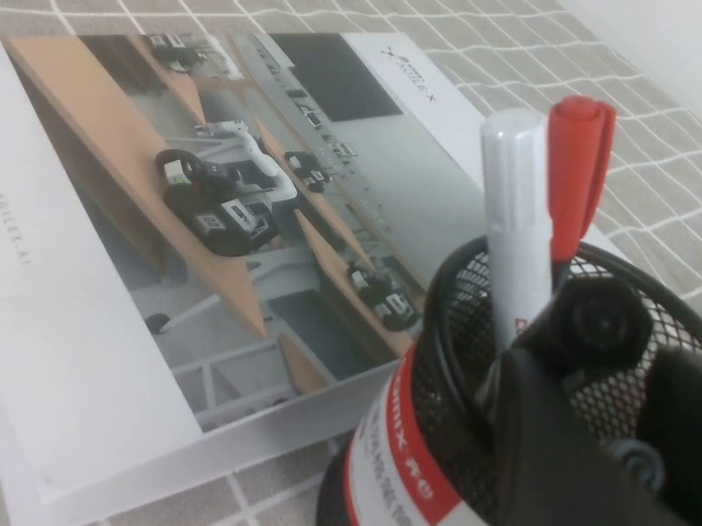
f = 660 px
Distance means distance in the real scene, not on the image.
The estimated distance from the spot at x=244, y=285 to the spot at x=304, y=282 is 24 mm.
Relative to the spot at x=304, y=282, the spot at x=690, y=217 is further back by 178 mm.
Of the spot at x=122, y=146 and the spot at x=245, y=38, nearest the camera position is the spot at x=122, y=146.
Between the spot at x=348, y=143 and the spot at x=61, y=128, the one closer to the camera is the spot at x=61, y=128.
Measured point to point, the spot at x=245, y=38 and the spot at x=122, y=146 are 120 mm apart.
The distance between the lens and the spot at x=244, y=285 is 245 mm.
